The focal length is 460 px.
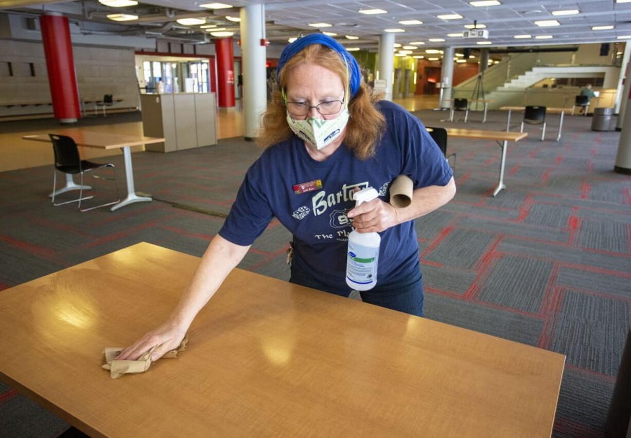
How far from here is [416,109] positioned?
20.3 m

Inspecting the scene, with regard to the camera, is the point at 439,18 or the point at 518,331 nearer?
the point at 518,331

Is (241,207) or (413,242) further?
(413,242)

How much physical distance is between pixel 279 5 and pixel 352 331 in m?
10.2

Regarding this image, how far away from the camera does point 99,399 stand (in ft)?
3.11

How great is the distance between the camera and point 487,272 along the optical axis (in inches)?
135

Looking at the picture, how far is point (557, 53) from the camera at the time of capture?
21.5 m

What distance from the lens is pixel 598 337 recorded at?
8.34 feet

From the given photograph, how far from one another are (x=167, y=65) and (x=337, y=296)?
2263cm

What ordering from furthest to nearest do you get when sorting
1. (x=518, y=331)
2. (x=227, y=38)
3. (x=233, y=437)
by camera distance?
(x=227, y=38), (x=518, y=331), (x=233, y=437)

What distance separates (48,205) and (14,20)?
38.9 ft

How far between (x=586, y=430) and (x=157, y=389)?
1785 mm

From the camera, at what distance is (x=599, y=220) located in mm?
4645

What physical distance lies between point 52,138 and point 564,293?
5026 millimetres

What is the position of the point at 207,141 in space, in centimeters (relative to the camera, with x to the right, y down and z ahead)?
(-226, -161, 966)

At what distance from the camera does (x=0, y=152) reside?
8.60m

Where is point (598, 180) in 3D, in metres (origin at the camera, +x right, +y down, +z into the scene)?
(3.93, -0.53, 6.42)

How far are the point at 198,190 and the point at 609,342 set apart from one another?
4.68m

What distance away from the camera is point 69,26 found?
43.3 ft

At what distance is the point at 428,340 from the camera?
3.72ft

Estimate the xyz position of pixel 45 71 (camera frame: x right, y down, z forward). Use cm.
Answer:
(-934, -510, 1599)

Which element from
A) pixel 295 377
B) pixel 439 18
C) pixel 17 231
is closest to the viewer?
pixel 295 377
